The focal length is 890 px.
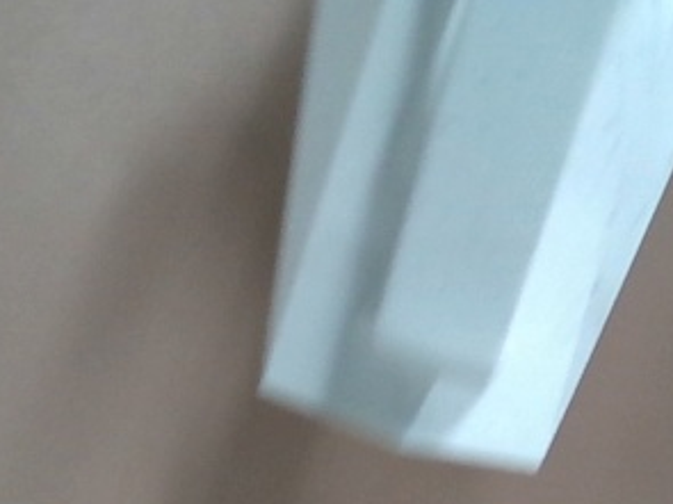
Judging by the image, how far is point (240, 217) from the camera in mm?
520

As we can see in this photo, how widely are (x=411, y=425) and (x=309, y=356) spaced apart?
0.043 m

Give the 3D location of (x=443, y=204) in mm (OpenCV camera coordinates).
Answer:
(32, -14, 268)

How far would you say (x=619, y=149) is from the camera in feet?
0.889

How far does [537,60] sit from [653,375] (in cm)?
39.2

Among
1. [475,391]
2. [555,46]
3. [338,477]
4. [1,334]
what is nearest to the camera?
[555,46]

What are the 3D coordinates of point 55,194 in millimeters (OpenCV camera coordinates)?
(-148, -28, 494)

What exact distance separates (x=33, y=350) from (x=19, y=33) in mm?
168

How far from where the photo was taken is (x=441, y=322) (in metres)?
0.274

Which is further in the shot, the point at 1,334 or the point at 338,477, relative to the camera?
the point at 338,477

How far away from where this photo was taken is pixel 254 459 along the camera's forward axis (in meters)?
0.501

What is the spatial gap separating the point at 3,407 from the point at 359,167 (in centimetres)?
27.5

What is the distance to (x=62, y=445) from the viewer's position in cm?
47.4

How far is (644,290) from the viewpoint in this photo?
59.3 centimetres

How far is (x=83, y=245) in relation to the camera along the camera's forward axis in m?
0.494

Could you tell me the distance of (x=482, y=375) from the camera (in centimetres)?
27.5

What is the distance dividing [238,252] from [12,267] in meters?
0.118

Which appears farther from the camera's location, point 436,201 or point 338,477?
point 338,477

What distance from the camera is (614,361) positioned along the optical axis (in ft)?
1.898

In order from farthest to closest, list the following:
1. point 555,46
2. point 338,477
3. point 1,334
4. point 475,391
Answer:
point 338,477
point 1,334
point 475,391
point 555,46

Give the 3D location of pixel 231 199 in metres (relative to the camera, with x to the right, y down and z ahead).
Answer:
(-0.059, -0.028, 0.521)

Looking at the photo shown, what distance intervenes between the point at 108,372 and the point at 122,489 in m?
0.063

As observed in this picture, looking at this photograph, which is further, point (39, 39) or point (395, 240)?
point (39, 39)
